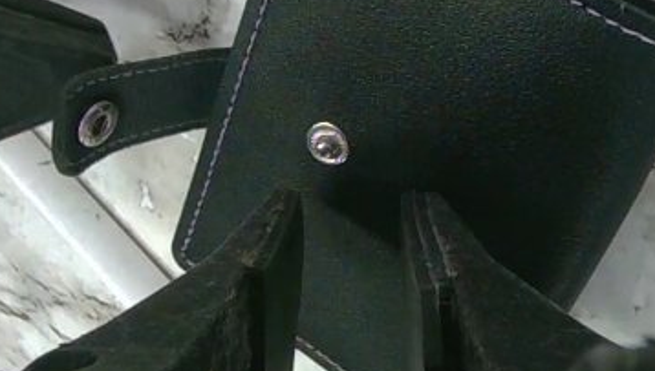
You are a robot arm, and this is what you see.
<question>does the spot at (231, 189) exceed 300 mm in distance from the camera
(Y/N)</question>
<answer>N</answer>
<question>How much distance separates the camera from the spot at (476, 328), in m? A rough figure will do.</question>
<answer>0.08</answer>
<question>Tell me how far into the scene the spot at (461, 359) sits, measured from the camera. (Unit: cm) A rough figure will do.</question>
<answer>7</answer>
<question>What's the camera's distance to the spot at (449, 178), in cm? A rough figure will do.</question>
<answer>14</answer>
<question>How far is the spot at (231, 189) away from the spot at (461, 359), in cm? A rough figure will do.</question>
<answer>10</answer>
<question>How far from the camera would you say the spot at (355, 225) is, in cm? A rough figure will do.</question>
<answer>16</answer>
